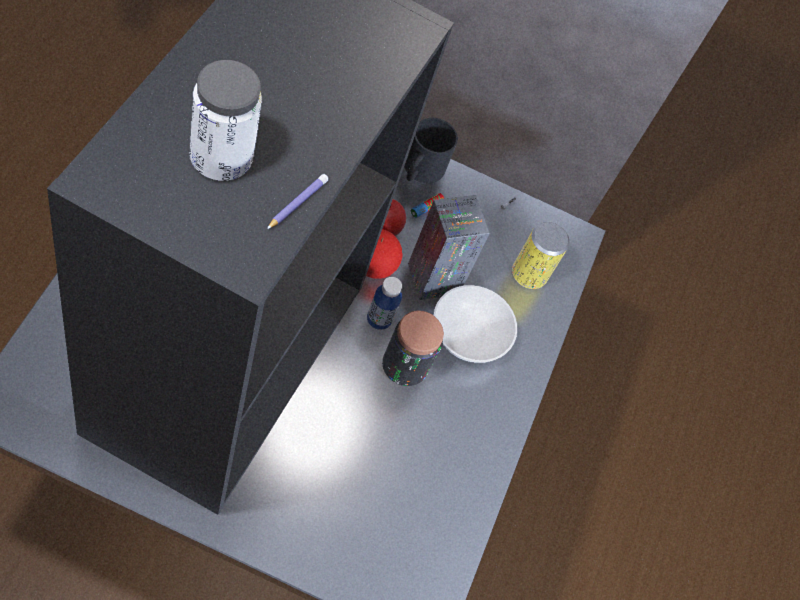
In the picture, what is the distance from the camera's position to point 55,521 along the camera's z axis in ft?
7.84

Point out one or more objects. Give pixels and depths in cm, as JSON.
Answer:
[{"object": "box", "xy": [448, 246], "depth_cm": 175.2}, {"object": "can", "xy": [540, 255], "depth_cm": 186.1}]

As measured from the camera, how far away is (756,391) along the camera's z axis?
2914 mm

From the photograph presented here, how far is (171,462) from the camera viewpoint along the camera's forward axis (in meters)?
1.57

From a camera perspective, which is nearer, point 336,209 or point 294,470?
point 336,209

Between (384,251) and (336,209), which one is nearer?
(336,209)

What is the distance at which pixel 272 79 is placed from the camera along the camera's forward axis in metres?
1.24

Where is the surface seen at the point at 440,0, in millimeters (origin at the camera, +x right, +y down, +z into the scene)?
(79, -585, 2188)

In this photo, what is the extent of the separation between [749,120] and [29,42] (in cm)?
208.7

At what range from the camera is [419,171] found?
1.99m

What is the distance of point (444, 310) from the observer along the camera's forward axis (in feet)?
6.14

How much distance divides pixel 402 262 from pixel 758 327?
1.46 meters

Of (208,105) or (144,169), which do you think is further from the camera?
(144,169)

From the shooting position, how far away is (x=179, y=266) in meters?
1.11

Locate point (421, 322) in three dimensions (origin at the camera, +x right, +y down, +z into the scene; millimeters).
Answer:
(33, 35, 1729)

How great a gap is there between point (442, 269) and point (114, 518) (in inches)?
41.38

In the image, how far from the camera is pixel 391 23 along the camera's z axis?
4.315ft

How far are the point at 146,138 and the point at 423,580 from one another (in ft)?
2.70
